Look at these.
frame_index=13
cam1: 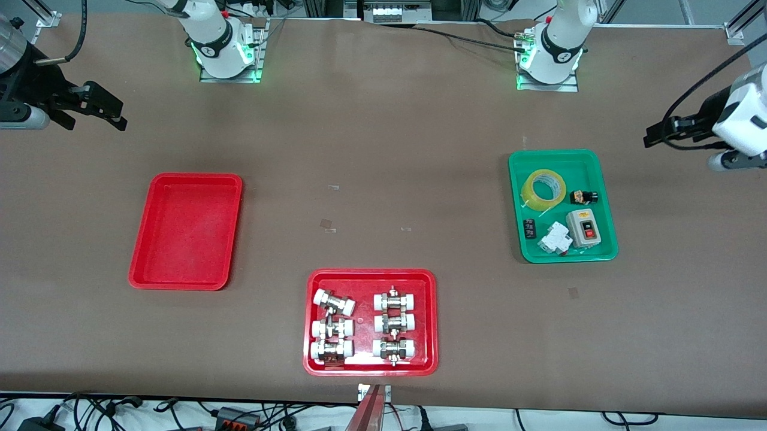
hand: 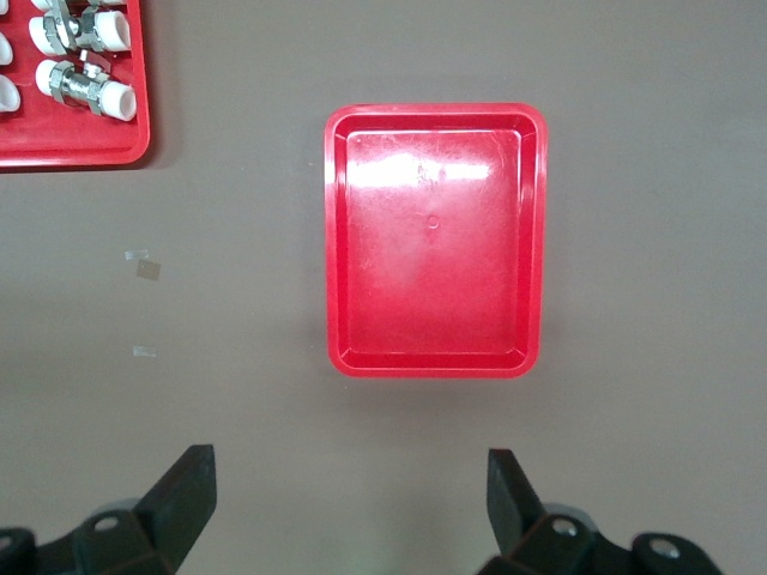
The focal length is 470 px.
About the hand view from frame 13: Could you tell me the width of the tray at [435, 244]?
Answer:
Approximately 26.4 centimetres.
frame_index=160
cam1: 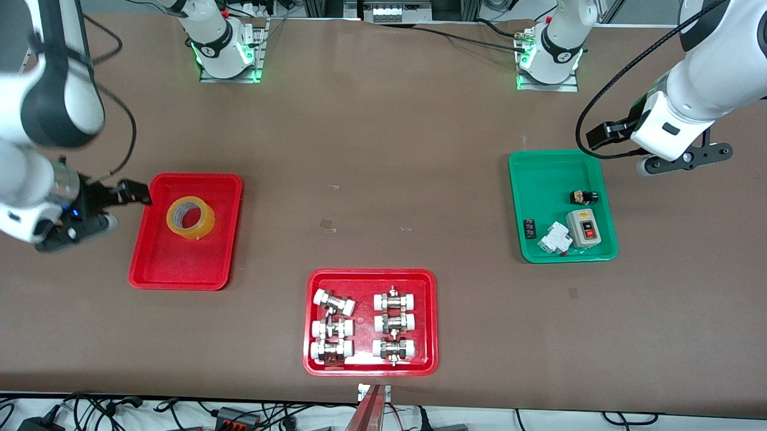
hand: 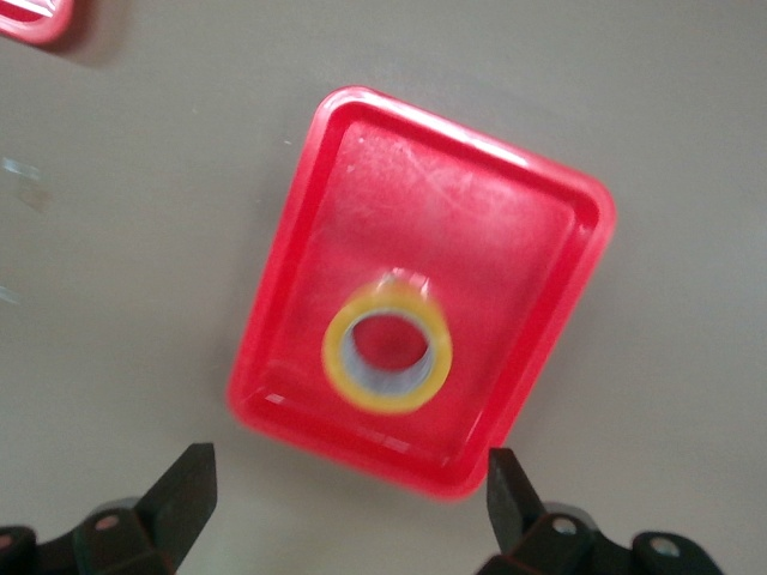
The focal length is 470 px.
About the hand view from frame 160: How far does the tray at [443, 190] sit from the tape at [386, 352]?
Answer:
About 16.1 centimetres.
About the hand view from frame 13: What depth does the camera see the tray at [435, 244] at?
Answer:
Its depth is about 58.9 centimetres.
